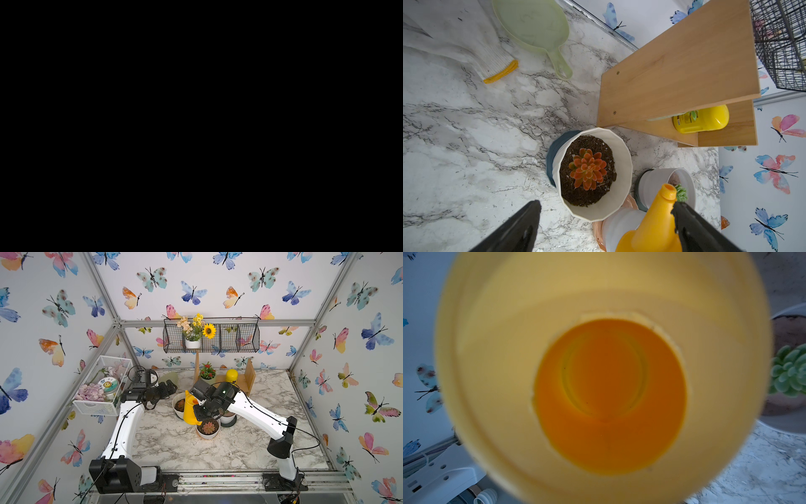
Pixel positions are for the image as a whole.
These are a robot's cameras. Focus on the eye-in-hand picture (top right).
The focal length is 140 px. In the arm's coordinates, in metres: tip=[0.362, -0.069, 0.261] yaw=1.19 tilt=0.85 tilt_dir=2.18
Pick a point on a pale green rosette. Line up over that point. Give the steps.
Pale green rosette: at (682, 193)
Where the gripper would land: (559, 183)
Error right in the image ≈ 0.305 m
Error up in the image ≈ -0.045 m
Image right, in the arm's axes = (cos(yaw), sin(yaw)) = (cos(1.19), sin(1.19)) = (0.372, 0.928)
Image up, in the arm's axes = (-sin(yaw), cos(yaw)) = (-0.928, 0.372)
Move = error right × image right + error up × image up = 0.305 × (0.372, 0.928) + (-0.045) × (-0.928, 0.372) = (0.155, 0.266) m
Goal = tip + move = (0.362, -0.069) + (0.155, 0.266) = (0.517, 0.197) m
Distance to move = √(0.155² + 0.266²) = 0.308 m
Lined up before the move (within 0.02 m)? 0.308 ≥ 0.02, so no
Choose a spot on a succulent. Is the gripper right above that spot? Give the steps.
Succulent: at (588, 171)
Where the gripper would land: (559, 183)
Error right in the image ≈ 0.052 m
Error up in the image ≈ 0.013 m
Image right, in the arm's axes = (cos(yaw), sin(yaw)) = (cos(1.19), sin(1.19)) = (0.372, 0.928)
Image up, in the arm's axes = (-sin(yaw), cos(yaw)) = (-0.928, 0.372)
Move = error right × image right + error up × image up = 0.052 × (0.372, 0.928) + 0.013 × (-0.928, 0.372) = (0.007, 0.053) m
Goal = tip + move = (0.362, -0.069) + (0.007, 0.053) = (0.369, -0.016) m
Distance to move = √(0.007² + 0.053²) = 0.053 m
Lined up (within 0.02 m)? 0.053 ≥ 0.02, so no
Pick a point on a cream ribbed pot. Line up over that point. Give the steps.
Cream ribbed pot: at (622, 179)
Where the gripper would land: (559, 183)
Error right in the image ≈ 0.129 m
Error up in the image ≈ -0.003 m
Image right, in the arm's axes = (cos(yaw), sin(yaw)) = (cos(1.19), sin(1.19)) = (0.372, 0.928)
Image up, in the arm's axes = (-sin(yaw), cos(yaw)) = (-0.928, 0.372)
Move = error right × image right + error up × image up = 0.129 × (0.372, 0.928) + (-0.003) × (-0.928, 0.372) = (0.051, 0.119) m
Goal = tip + move = (0.362, -0.069) + (0.051, 0.119) = (0.413, 0.050) m
Distance to move = √(0.051² + 0.119²) = 0.129 m
Lined up before the move (within 0.02 m)? 0.129 ≥ 0.02, so no
